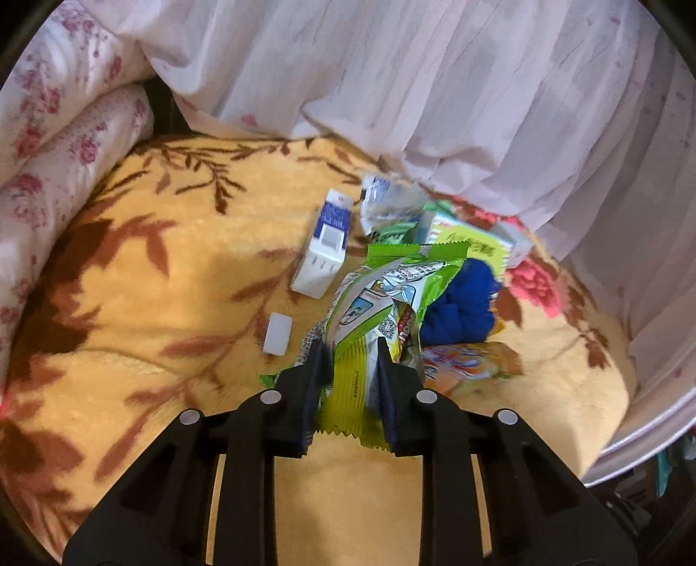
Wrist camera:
Has the blue-and-white carton got more than 4 inches of space between it and the camera?

Yes.

Estimate the real-world distance between the spot at pixel (263,270) and the spot at pixel (271,287). Reply in plain English.

Somewhere around 0.8 inches.

Compute the norm of the vector from the spot at pixel (244,85) to the spot at pixel (527,365). Reply in plain English.

About 23.5 inches, straight-line.

